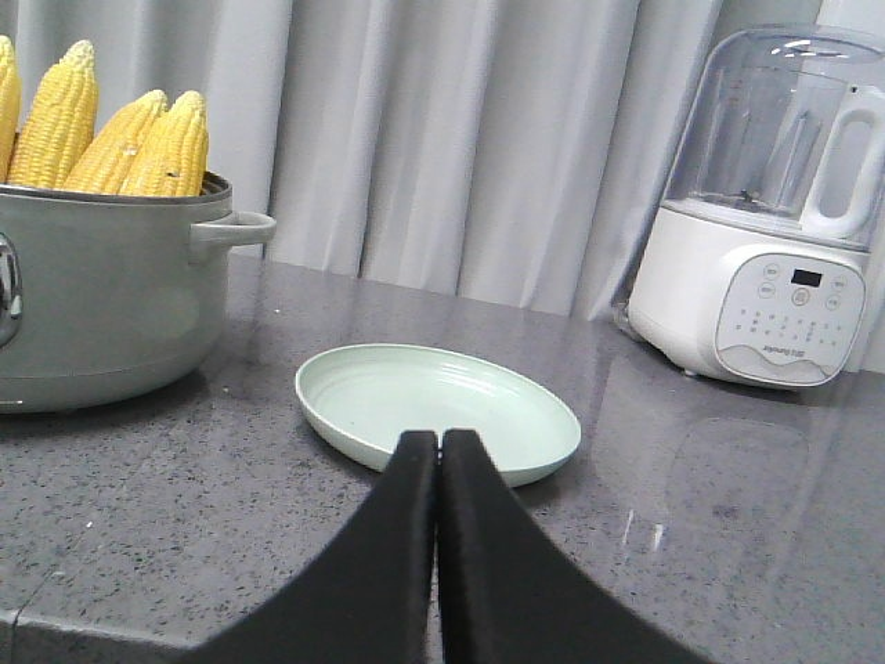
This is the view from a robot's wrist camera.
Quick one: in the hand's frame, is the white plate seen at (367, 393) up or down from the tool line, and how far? 16.9cm down
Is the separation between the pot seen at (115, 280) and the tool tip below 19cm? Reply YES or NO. NO
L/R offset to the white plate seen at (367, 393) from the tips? 5.2cm left
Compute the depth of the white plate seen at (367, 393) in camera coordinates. 50.7cm
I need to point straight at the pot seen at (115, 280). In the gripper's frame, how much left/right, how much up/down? 17.7cm left, 4.9cm down
